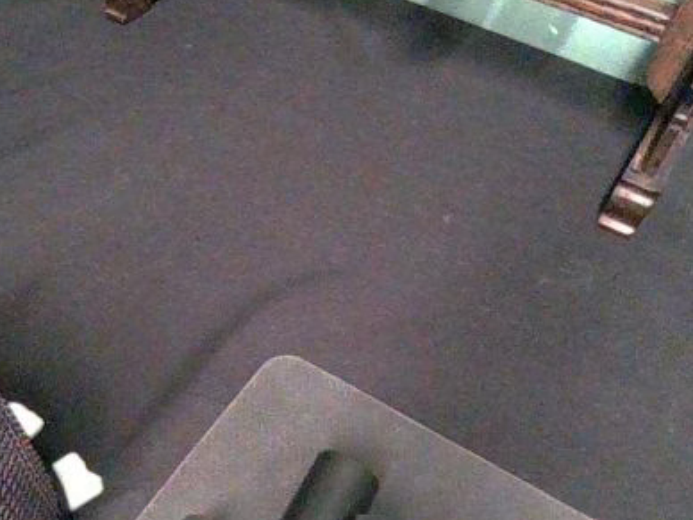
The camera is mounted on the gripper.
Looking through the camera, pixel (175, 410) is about 21 cm away.
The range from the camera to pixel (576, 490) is 20 cm.
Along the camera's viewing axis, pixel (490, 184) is 29 cm out.
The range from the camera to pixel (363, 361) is 23 cm.
